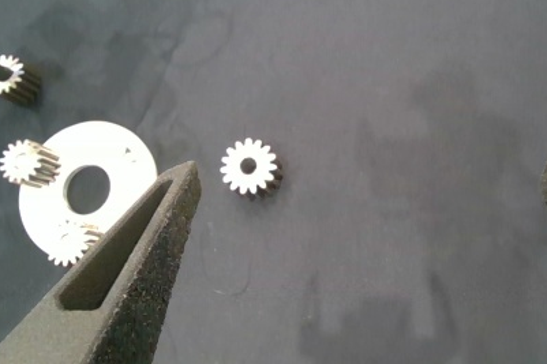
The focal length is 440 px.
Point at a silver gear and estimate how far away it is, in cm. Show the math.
Location: (79, 236)
Edges: (52, 260), (86, 225)
Span in the image = sqrt((86 - 52)**2 + (260 - 225)**2) = 49 px
Actual span ~ 4.1 cm
Distance = focal length * actual span / span in the image = 440 * 4.1 / 49 = 36.8 cm
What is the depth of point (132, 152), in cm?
42.7
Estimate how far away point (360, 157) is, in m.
0.41
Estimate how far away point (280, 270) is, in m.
0.40
